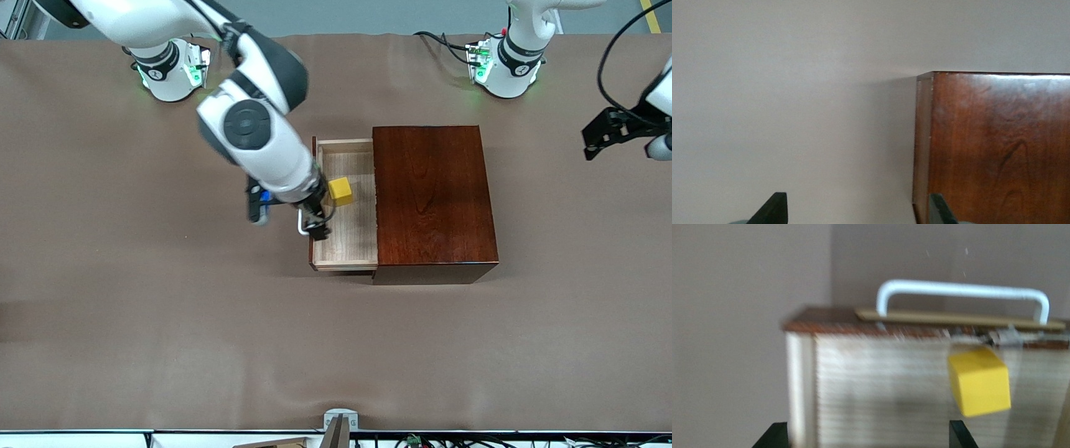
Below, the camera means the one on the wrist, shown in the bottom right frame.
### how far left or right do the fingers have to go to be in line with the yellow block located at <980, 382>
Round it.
10 cm to the right

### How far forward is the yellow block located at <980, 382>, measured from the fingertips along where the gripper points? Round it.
roughly 9 cm

